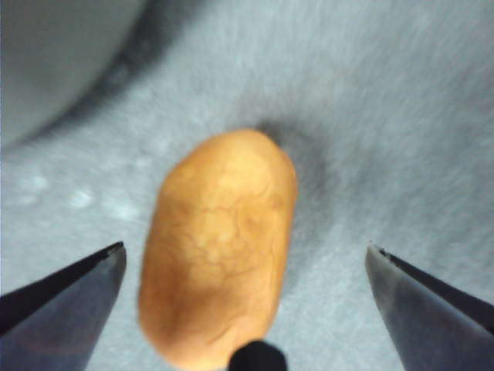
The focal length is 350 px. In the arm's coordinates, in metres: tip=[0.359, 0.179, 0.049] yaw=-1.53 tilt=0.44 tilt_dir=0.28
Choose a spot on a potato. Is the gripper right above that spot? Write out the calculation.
Potato: pixel (219, 247)
Where the gripper would land: (252, 251)
Offset right in the picture ≈ -0.009 m
Offset up in the picture ≈ 0.004 m
Picture right, in the arm's axes = (cos(yaw), sin(yaw)) = (cos(-1.53), sin(-1.53)) = (0.041, -0.999)
Picture up, in the arm's axes = (-sin(yaw), cos(yaw)) = (0.999, 0.041)
Move = offset right × picture right + offset up × picture up = -0.009 × (0.041, -0.999) + 0.004 × (0.999, 0.041) = (0.004, 0.009) m
Target = tip + move = (0.359, 0.179) + (0.004, 0.009) = (0.363, 0.188) m
Length of the move = √(0.004² + 0.009²) = 0.010 m
Lined up (within 0.02 m)? 0.010 < 0.02, so yes
